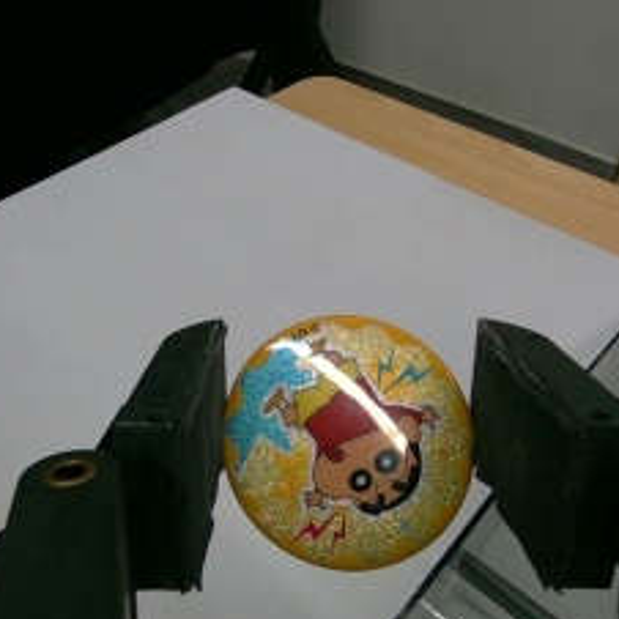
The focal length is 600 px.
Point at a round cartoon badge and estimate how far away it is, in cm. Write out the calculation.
Position in the image: (346, 417)
Edge pixels: (347, 316), (347, 568)
Apparent size = 568 - 316 = 252 px
Physical size ≈ 3.8 cm
Depth = focal length * physical size / apparent size = 600 * 3.8 / 252 = 9.0 cm
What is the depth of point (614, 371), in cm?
25.7
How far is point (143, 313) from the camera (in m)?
0.304
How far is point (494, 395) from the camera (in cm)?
8.6
